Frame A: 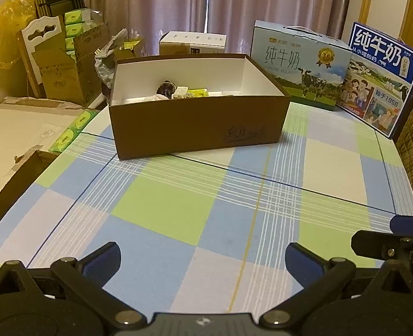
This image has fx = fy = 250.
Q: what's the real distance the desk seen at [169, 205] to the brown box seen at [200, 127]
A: approximately 157 mm
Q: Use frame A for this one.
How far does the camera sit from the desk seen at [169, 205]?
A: approximately 400 mm
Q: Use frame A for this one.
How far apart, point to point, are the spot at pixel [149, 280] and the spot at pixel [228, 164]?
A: approximately 261 mm
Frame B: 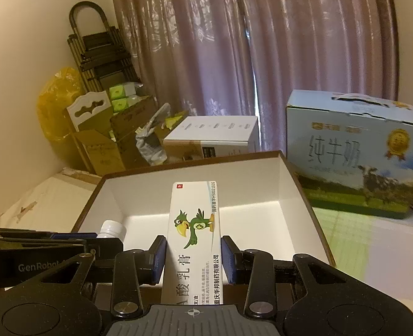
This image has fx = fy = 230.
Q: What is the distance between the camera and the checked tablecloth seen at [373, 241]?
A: approximately 319 mm
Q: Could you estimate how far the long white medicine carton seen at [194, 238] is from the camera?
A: approximately 139 mm
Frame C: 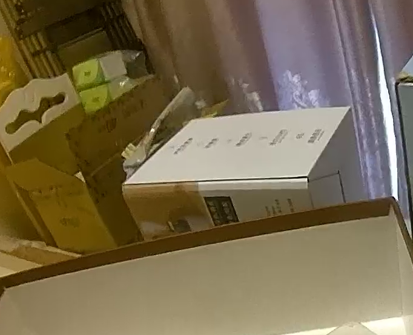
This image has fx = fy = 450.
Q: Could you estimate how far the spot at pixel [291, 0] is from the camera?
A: approximately 1320 mm
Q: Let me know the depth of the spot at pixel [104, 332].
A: approximately 384 mm
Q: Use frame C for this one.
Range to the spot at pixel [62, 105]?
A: approximately 1429 mm
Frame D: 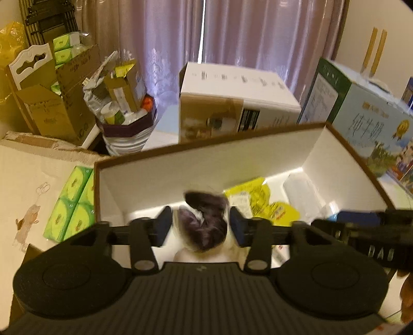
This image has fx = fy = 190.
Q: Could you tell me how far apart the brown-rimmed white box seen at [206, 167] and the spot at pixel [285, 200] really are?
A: approximately 156 mm
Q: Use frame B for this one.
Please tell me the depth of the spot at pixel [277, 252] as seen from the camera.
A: approximately 351 mm
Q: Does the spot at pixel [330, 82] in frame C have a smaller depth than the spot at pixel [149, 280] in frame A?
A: no
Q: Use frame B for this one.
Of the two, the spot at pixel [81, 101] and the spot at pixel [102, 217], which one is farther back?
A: the spot at pixel [81, 101]
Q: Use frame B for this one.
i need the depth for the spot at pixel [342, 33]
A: approximately 881 mm
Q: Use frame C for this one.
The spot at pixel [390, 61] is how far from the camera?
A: approximately 1172 mm
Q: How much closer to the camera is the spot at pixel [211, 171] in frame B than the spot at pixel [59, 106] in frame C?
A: 1008 mm
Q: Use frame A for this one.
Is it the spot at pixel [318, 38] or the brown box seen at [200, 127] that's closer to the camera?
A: the brown box seen at [200, 127]
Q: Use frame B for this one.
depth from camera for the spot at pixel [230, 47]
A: approximately 1279 mm
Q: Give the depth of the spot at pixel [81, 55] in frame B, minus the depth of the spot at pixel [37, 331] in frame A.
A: 1313 mm
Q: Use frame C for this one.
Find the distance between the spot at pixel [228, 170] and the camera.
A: approximately 360 mm
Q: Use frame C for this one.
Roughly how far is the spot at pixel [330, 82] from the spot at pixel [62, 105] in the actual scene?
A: approximately 851 mm
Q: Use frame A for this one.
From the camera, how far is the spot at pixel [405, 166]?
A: approximately 699 mm
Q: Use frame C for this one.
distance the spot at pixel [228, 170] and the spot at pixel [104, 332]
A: approximately 182 mm
